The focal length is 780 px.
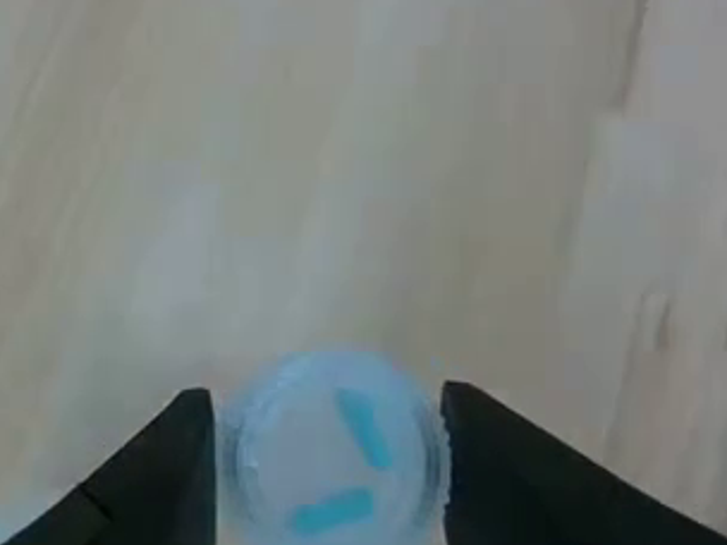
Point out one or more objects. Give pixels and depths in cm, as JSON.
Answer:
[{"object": "pale-blue bottle", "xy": [333, 467], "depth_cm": 10.6}]

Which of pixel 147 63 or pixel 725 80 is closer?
pixel 147 63

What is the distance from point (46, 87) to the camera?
0.187m

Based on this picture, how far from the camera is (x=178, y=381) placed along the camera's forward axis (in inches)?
7.22

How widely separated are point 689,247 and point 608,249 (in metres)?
0.032

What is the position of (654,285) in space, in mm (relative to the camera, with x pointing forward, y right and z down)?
(339, 117, 6)

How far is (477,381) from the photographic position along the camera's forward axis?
0.614ft

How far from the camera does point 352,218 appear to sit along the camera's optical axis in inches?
7.42

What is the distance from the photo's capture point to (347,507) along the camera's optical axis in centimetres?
10.5

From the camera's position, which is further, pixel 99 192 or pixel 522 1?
pixel 522 1

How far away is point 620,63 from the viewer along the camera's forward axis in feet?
1.137

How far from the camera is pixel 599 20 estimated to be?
0.348 m

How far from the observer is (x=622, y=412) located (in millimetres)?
335

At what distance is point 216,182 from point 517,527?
5.11 inches

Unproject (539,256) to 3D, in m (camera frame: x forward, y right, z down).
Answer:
(0.190, 0.040, -0.003)

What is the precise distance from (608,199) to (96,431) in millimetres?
240

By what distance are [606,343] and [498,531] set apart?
0.878 feet

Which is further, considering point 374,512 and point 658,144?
point 658,144
